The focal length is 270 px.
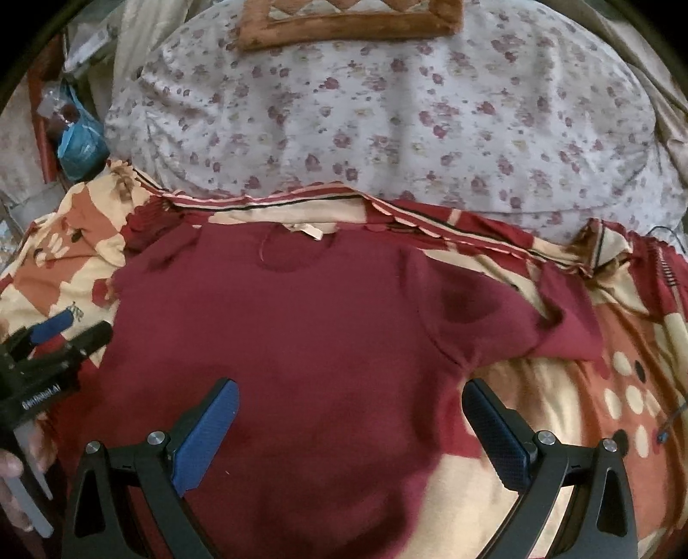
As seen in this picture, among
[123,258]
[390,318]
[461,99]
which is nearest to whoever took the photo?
[390,318]

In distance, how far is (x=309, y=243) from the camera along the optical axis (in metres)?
0.340

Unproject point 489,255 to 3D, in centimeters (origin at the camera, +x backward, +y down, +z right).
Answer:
(-32.6, -7.0, 20.1)

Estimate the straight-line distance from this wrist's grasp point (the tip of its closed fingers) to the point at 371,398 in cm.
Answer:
6.8

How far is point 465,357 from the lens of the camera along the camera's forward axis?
0.599 ft

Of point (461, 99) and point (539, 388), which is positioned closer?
point (539, 388)

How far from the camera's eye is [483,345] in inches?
7.12

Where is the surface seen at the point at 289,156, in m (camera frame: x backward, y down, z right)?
(-0.375, -0.242, -0.090)

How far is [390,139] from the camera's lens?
1.110 feet

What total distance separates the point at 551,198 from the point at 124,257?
2.458 feet

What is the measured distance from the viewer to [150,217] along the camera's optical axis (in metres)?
0.400

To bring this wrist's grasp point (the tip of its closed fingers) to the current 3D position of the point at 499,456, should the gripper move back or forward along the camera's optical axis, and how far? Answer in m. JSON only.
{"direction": "back", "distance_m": 0.060}

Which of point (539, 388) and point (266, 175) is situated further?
point (266, 175)

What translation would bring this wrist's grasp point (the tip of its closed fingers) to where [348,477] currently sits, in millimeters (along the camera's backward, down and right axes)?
(-20, 77, 1)

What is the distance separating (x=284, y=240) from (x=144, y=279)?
194 mm

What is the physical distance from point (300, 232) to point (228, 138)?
0.876ft

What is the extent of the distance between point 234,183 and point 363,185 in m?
0.235

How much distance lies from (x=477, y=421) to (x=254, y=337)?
19.6cm

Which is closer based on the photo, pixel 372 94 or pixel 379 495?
pixel 379 495

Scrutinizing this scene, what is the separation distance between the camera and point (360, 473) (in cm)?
15.1

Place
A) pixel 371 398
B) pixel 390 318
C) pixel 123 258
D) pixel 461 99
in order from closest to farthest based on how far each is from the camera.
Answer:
pixel 371 398
pixel 390 318
pixel 461 99
pixel 123 258

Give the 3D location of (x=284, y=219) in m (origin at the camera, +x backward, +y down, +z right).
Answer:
(-0.392, -0.134, -0.095)

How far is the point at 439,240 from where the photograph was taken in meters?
0.348

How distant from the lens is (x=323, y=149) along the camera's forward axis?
36.2 cm

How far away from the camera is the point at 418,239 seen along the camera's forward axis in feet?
1.151

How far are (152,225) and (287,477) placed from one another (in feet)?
1.554

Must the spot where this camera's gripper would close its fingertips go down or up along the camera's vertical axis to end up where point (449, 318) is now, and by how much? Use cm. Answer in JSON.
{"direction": "up", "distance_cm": 2.5}
